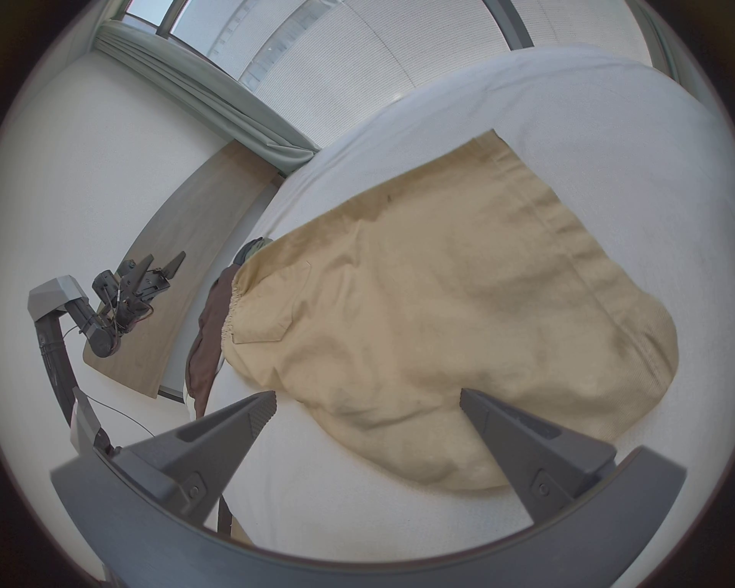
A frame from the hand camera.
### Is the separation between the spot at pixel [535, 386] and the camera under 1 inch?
No

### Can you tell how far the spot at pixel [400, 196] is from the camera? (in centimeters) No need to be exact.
The spot at pixel [400, 196] sits about 21 centimeters away.

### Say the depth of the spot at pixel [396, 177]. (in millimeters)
Somewhere near 203 millimeters.

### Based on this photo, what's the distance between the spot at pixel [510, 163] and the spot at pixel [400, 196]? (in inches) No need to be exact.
About 5 inches, straight-line.

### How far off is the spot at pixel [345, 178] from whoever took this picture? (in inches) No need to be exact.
Its depth is about 16 inches.

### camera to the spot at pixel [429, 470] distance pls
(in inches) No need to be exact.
Its depth is about 3 inches.

